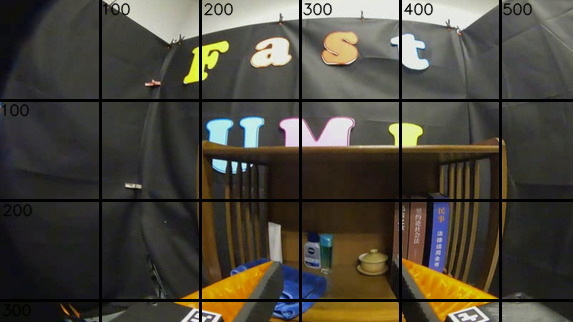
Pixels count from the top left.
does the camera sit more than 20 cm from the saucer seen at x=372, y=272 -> Yes.
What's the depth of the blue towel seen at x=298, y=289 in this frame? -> ~45.5 cm.
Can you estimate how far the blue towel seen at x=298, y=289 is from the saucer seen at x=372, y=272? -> ~26.1 cm.
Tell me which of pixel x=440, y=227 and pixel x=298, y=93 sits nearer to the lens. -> Pixel x=440, y=227.
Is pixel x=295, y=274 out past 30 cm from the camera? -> Yes.
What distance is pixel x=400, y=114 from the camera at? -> ~119.4 cm.
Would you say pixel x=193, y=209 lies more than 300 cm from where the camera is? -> No.
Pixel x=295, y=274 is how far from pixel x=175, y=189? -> ~114.5 cm.
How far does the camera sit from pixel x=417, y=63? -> ~122.8 cm.
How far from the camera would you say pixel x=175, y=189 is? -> ~139.4 cm.
